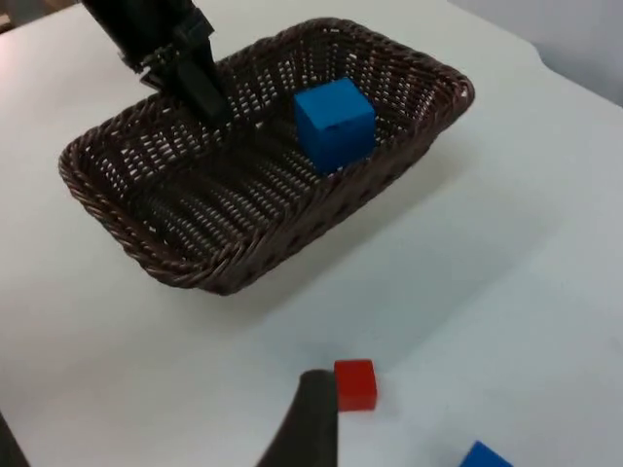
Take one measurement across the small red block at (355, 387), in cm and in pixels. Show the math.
True size ≈ 3.8 cm
Edge pixels: (354, 360), (357, 411)
Size in pixels = √((357 − 354)² + (411 − 360)²) = 51 px
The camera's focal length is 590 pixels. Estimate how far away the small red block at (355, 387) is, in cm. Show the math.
Depth = focal length × true size / size in pixels = 590 × 3.8 / 51 = 44.0 cm
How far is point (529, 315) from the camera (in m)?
0.49
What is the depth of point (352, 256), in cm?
53.1
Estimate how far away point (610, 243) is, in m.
0.54
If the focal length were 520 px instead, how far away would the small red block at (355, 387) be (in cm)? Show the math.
Depth = focal length × true size / size in pixels = 520 × 3.8 / 51 = 38.7 cm
